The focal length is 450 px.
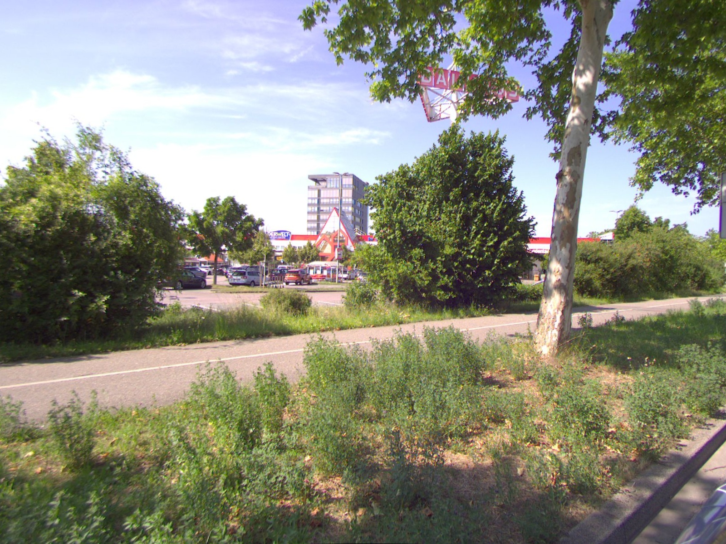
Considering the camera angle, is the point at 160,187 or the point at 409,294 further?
the point at 409,294

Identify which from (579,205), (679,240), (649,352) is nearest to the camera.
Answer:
(579,205)

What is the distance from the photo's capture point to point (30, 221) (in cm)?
787

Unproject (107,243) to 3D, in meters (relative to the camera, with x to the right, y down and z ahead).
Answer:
(-4.79, -0.52, 8.52)

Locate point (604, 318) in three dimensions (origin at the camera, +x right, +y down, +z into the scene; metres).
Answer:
(7.66, 1.40, 14.18)

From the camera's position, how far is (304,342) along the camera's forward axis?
29.3 feet

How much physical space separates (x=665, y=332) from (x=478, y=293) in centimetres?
651

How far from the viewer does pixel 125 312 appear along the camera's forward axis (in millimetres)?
9171

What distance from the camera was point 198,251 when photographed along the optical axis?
35.6 meters

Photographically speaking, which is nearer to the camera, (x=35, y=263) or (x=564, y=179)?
(x=564, y=179)

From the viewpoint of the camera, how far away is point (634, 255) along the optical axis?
2634cm

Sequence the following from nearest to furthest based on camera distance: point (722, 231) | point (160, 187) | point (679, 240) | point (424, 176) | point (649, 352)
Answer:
point (649, 352)
point (160, 187)
point (722, 231)
point (424, 176)
point (679, 240)

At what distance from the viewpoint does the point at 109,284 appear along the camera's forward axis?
8.67 meters

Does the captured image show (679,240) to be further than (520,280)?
Yes

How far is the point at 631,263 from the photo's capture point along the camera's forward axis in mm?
26061

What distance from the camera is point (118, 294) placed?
8.53 metres

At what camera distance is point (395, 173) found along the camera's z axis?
17.8 m

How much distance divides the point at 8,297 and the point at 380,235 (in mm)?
9713

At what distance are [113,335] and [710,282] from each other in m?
51.9

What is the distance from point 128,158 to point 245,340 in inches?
164

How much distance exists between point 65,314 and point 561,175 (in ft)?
27.7

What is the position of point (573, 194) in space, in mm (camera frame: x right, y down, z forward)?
(2968, -1052, 6279)

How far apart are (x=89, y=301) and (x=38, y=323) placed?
0.81m
